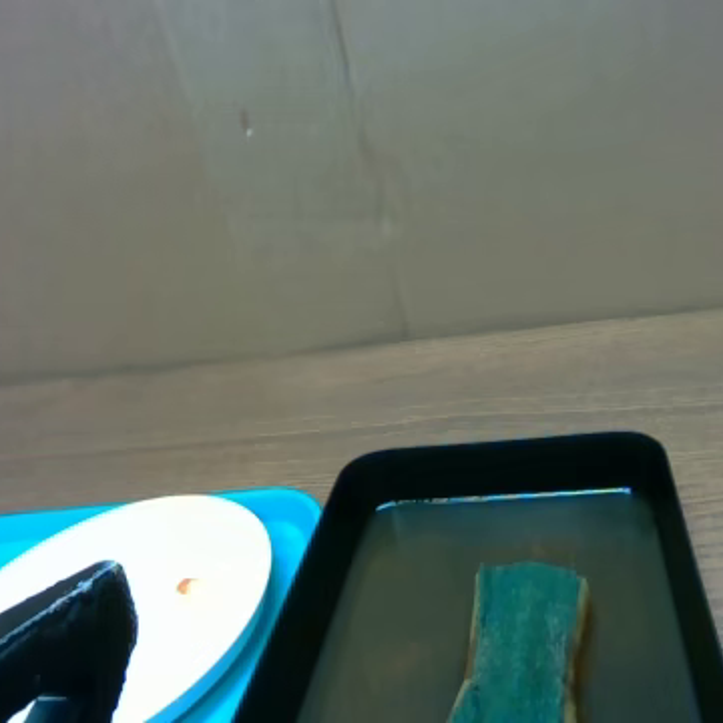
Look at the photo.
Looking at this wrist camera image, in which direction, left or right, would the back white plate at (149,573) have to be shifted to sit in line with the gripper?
Right
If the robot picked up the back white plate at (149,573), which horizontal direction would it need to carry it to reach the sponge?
Right
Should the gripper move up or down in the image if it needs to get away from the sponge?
Up
